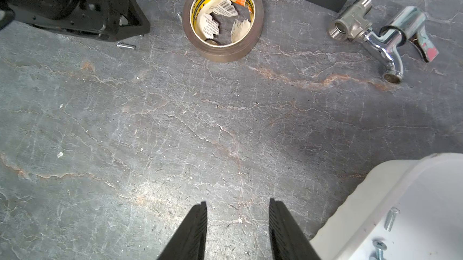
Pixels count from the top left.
Only counting the approach direction, the screw at pixel (x=387, y=228) is forward of the fingertip plane by 59 mm.
Lining up the fingers on the screw at pixel (x=387, y=228) means moving them 156 mm right and 97 mm down.
The up/down offset of the chrome faucet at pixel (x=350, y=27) from the tool axis, in the gripper's frame, is 80 mm up.
The approach-axis offset between the TCP and the chrome faucet is 162 mm.
In the photo, the chrome faucet is found to the right of the gripper.
